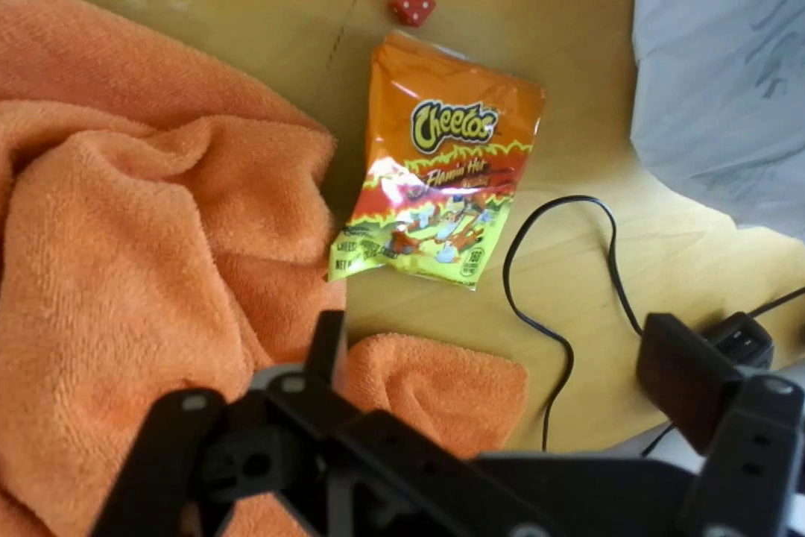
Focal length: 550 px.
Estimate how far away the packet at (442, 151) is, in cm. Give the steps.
Actual span ≈ 10.7 cm
Edges: (415, 274), (463, 58)
Span in the image = √((463 − 415)² + (274 − 58)²) = 221 px
Depth = focal length × actual span ÷ span in the image = 550 × 10.7 ÷ 221 = 26.6 cm
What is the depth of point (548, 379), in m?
0.415
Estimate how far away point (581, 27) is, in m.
0.310
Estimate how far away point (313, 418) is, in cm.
10.3
